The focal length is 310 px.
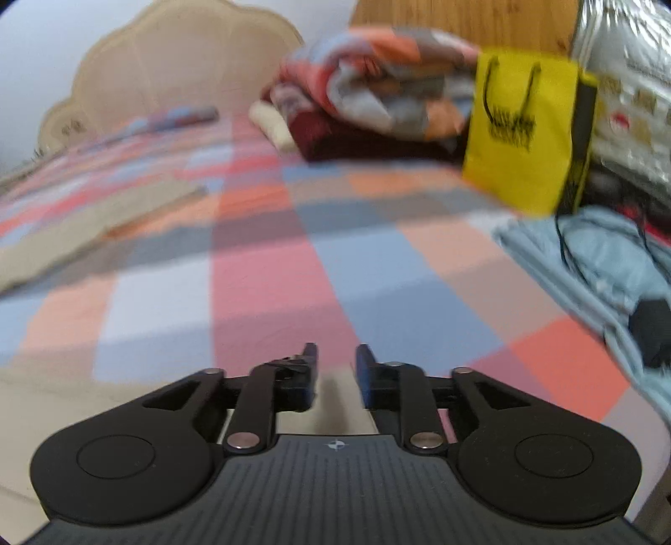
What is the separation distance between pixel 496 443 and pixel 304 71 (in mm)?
674

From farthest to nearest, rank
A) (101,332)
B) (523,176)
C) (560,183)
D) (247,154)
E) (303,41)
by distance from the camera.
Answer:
(303,41), (247,154), (523,176), (560,183), (101,332)

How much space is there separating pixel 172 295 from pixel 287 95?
643mm

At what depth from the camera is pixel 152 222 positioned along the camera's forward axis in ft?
1.178

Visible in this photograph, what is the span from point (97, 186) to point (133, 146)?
52.6 cm

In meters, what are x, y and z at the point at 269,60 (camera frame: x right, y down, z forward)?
(-0.353, -1.128, 1.347)

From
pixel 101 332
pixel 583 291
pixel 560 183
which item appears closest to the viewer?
pixel 101 332

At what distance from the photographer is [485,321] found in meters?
0.220

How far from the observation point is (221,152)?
69.0cm

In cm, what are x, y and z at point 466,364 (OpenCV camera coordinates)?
(8.7, 6.2, 18.5)

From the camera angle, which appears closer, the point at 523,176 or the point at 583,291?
the point at 583,291

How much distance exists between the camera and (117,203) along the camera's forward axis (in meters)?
0.425

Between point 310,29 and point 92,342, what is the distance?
1768 millimetres

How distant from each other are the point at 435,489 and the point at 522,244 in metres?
0.323

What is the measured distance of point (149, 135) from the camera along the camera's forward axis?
3.442 feet

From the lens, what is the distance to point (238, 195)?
43.2cm

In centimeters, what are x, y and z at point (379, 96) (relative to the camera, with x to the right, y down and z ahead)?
(8.2, -32.0, 49.9)

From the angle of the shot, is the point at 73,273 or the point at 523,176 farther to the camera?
the point at 523,176

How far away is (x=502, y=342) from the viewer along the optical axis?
0.657 feet

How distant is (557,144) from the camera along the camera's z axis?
33.0cm

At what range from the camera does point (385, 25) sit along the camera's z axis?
1006 mm

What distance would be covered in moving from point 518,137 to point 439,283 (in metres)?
0.320

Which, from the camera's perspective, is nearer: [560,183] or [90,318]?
[90,318]
